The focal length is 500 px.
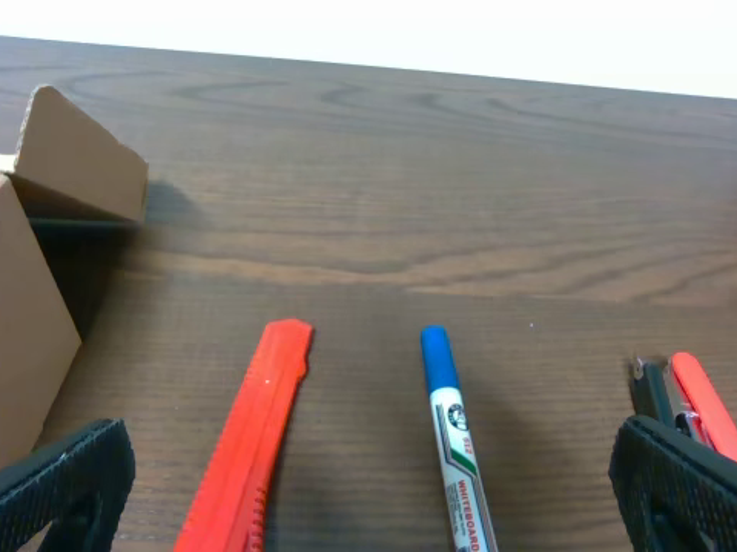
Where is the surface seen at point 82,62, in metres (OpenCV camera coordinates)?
(-0.282, -0.211, 0.484)

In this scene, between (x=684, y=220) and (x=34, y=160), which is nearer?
(x=34, y=160)

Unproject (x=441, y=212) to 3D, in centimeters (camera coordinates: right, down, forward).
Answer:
(5.3, -4.6, 35.9)

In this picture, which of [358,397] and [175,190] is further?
[175,190]

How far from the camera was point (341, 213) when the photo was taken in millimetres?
346

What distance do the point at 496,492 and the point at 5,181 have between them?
22.8 centimetres

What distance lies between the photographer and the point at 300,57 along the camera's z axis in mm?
542

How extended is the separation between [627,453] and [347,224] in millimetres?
263

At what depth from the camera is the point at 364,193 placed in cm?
36.6

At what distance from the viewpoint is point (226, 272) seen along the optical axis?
29.3 cm

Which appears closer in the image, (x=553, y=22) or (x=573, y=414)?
(x=573, y=414)

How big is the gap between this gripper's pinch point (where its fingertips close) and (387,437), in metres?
0.137

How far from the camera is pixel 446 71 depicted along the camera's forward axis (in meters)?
0.559

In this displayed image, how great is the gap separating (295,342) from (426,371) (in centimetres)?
6.7

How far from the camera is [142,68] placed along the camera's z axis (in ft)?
1.595

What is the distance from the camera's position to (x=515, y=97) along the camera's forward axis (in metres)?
0.525

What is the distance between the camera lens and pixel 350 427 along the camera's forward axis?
0.749 ft

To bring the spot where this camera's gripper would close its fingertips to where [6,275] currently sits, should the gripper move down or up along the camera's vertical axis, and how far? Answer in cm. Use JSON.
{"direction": "up", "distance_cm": 3.5}

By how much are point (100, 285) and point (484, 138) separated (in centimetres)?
33.3

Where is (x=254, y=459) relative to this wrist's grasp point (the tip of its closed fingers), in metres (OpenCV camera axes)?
(-0.045, 0.040, 0.105)

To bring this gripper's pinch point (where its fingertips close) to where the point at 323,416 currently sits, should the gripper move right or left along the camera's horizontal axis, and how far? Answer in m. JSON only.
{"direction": "left", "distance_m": 0.020}

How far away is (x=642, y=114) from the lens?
52.7 centimetres

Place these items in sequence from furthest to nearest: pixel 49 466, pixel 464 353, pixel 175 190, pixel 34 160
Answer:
pixel 175 190
pixel 464 353
pixel 34 160
pixel 49 466

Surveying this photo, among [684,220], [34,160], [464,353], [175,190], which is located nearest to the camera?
[34,160]

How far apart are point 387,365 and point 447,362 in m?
0.031

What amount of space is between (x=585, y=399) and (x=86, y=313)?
0.263m

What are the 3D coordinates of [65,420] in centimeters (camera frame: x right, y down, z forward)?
(-13.3, 6.4, 21.6)
